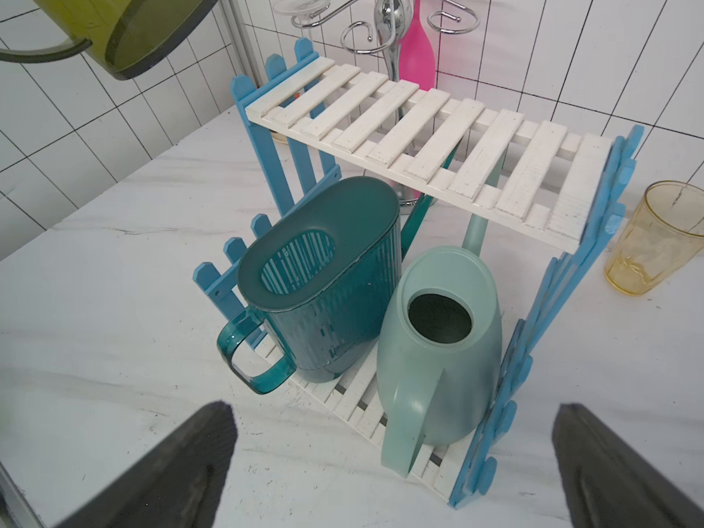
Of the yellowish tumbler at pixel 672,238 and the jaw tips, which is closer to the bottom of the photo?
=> the jaw tips
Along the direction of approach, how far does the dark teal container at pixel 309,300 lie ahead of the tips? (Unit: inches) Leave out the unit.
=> 6
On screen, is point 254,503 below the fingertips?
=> yes
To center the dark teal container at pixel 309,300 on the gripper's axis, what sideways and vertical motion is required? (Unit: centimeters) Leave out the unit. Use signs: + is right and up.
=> (-7, -8)
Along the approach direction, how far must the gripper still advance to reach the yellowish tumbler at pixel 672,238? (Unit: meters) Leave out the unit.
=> 0.27
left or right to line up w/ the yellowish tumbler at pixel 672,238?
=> right
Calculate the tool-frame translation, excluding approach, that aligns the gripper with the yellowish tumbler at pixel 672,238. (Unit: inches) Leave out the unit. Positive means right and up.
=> (12, -4)
